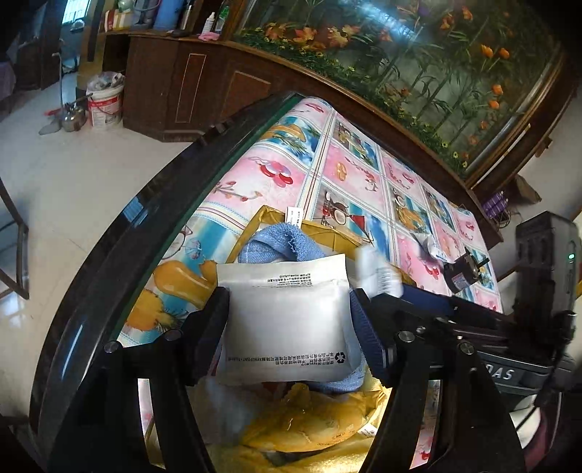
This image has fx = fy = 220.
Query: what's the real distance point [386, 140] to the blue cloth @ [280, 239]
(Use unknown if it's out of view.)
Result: About 1.255 metres.
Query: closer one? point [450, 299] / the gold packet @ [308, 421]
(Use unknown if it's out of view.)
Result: The gold packet @ [308, 421].
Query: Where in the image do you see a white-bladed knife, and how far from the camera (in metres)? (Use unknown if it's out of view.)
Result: unknown
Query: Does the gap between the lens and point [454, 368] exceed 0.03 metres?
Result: Yep.
